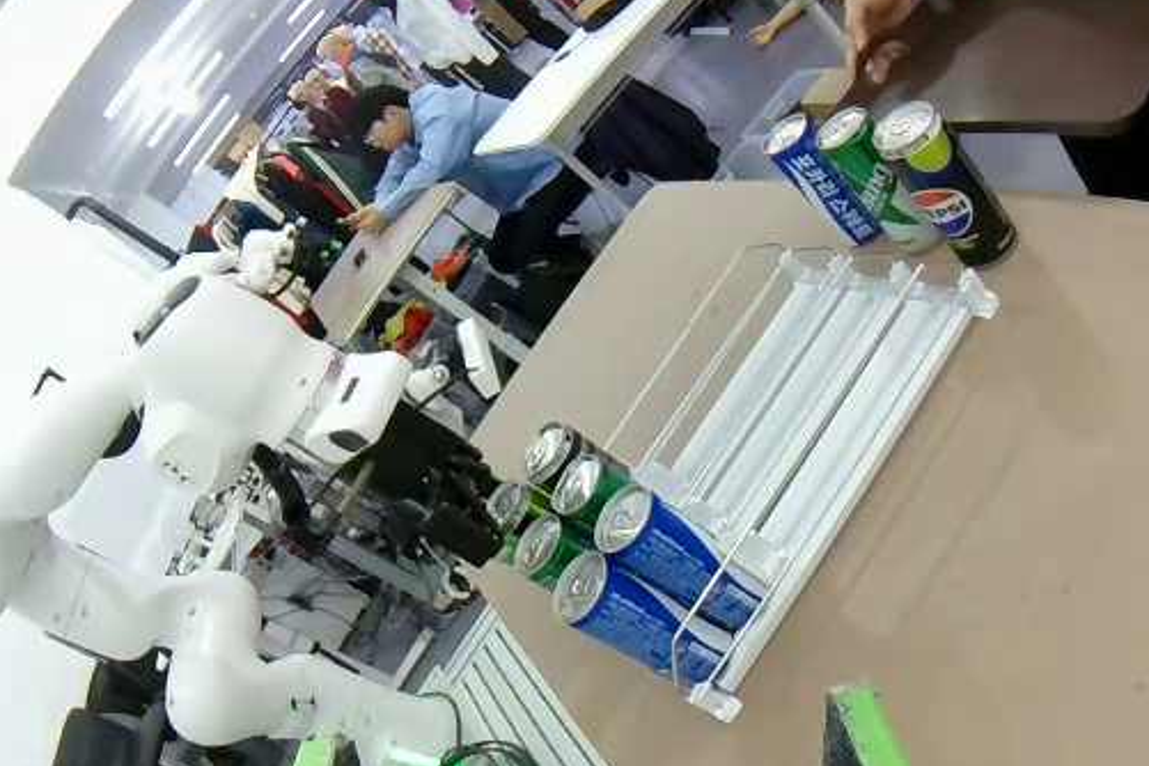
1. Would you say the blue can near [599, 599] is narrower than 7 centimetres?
Yes.
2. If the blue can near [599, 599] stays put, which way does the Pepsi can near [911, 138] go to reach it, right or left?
left
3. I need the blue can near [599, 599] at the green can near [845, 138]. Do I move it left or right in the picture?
right
